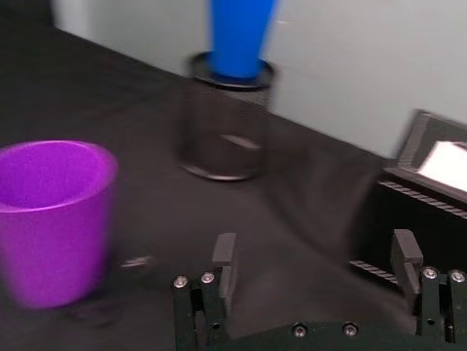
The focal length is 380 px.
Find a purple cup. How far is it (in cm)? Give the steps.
Location: (44, 191)
Endpoints: (46, 141), (46, 306)
Size in pixels = 306 - 141 = 165 px
True size ~ 9.2 cm
Distance = focal length * true size / size in pixels = 380 * 9.2 / 165 = 21.2 cm
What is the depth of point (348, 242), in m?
0.313
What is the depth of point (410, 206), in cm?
24.0
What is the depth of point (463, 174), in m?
0.246
